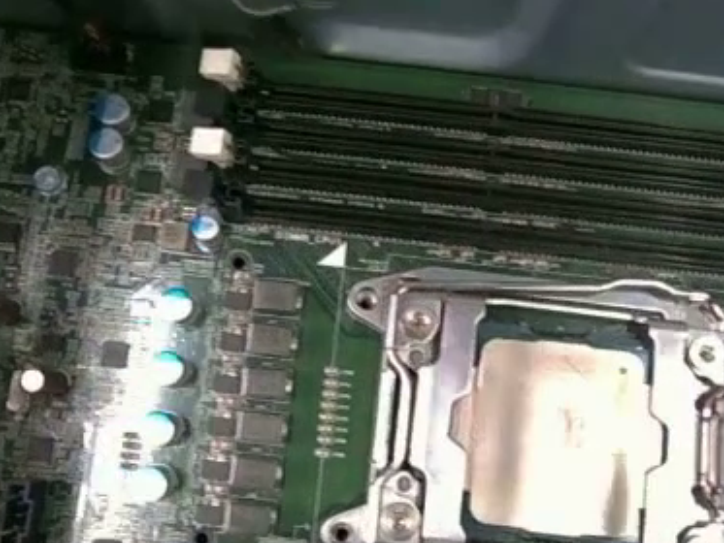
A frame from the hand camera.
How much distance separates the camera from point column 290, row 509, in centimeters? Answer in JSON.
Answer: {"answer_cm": 17.7}
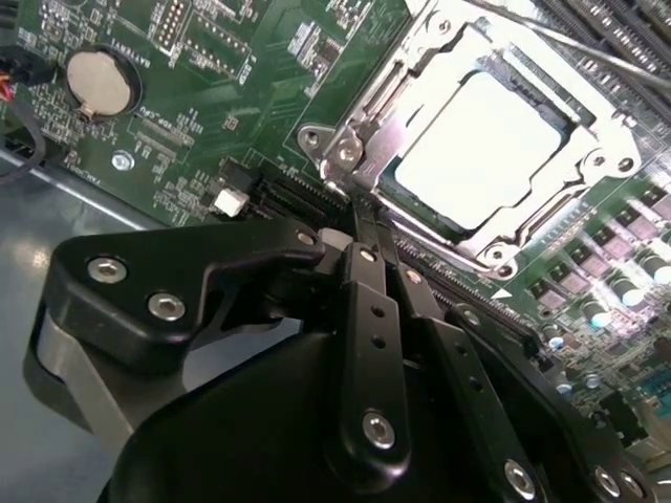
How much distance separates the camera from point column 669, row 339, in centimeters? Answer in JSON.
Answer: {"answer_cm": 18.3}
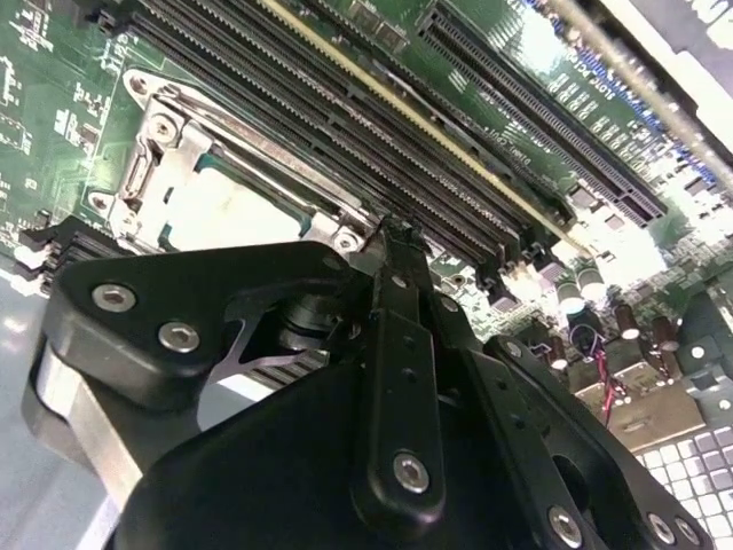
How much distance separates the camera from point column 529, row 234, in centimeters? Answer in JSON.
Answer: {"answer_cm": 14.6}
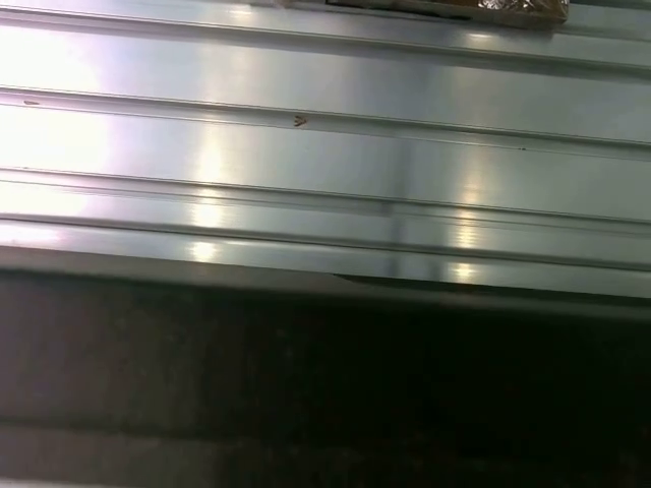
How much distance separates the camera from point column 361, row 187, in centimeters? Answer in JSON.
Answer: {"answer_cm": 20.7}
